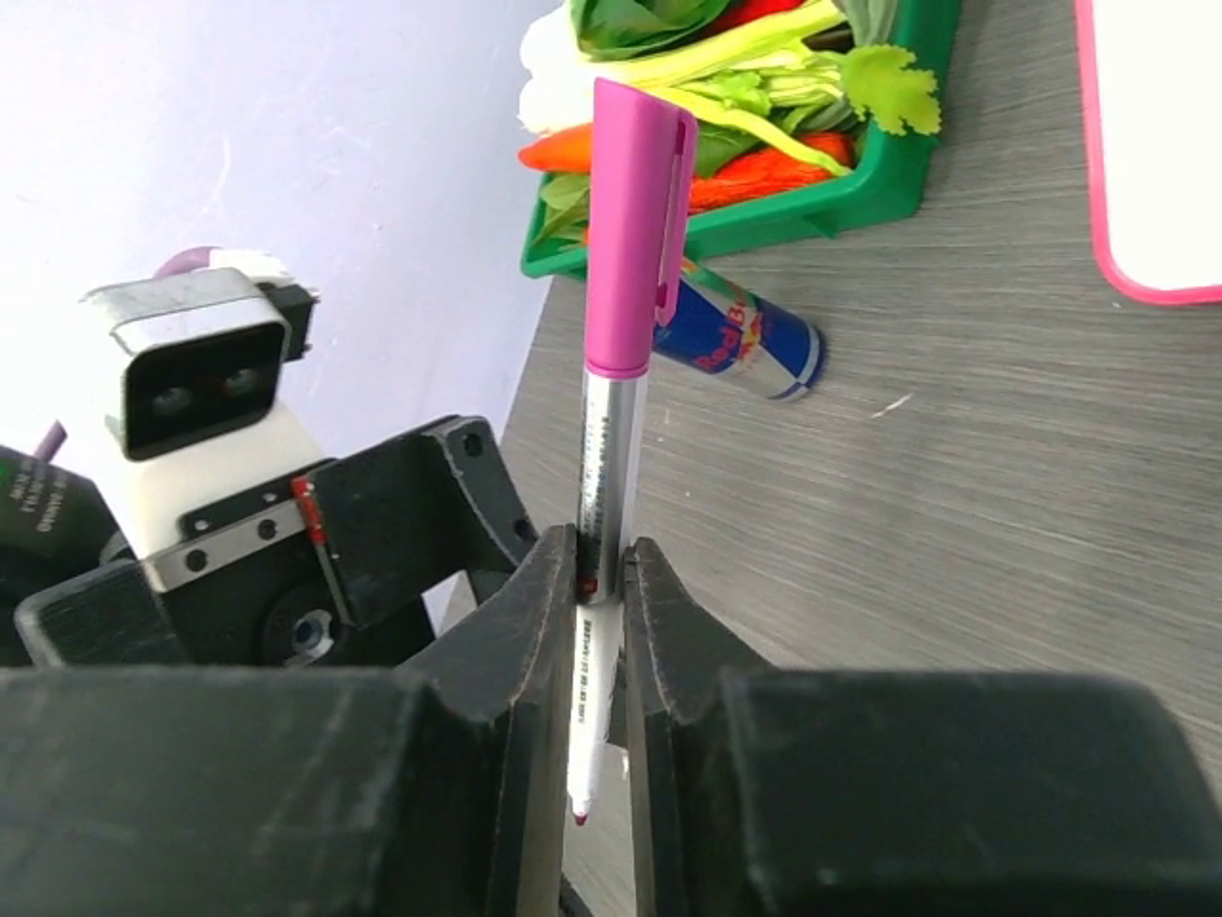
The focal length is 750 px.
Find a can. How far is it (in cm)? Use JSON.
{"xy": [728, 333], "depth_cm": 39.7}
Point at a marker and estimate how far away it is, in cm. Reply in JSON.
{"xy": [642, 134], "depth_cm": 10.1}
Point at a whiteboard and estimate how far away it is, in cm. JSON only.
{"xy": [1152, 62], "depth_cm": 26.3}
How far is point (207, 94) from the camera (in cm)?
61.0
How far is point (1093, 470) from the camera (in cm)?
31.6
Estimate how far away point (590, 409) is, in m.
0.13
